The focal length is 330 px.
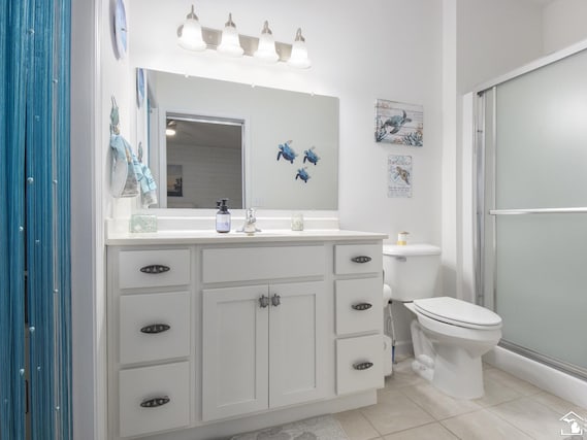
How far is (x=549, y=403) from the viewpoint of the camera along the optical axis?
66.4 inches

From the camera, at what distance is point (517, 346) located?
2.03 m

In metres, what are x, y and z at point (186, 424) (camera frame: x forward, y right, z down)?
(1.28, -0.42, 0.81)

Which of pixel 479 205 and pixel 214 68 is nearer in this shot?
pixel 214 68

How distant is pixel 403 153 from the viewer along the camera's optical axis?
2.31 metres

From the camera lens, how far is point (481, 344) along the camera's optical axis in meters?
1.62

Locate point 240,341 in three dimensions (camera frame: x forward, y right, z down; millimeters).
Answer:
(1352, -220, 507)

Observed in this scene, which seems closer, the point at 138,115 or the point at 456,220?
the point at 138,115

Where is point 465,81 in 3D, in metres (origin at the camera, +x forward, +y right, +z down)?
(2.35, 1.24, -1.00)

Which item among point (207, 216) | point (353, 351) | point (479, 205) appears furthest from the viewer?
point (479, 205)

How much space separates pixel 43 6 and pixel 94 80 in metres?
0.25

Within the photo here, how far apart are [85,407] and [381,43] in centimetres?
251

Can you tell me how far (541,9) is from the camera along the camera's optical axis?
2.65 meters

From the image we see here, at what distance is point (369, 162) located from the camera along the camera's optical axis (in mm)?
2212

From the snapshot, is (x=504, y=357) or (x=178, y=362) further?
(x=504, y=357)

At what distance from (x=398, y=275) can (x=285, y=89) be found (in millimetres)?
1347

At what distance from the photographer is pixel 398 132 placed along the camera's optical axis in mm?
2276

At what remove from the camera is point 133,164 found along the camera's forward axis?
1356 mm

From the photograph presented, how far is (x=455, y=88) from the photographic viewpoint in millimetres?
2324

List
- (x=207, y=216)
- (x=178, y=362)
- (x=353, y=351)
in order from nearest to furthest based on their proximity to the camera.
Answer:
(x=178, y=362) < (x=353, y=351) < (x=207, y=216)

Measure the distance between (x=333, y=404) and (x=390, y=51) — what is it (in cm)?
223

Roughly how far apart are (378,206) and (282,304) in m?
1.13

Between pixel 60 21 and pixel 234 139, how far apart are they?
3.50ft
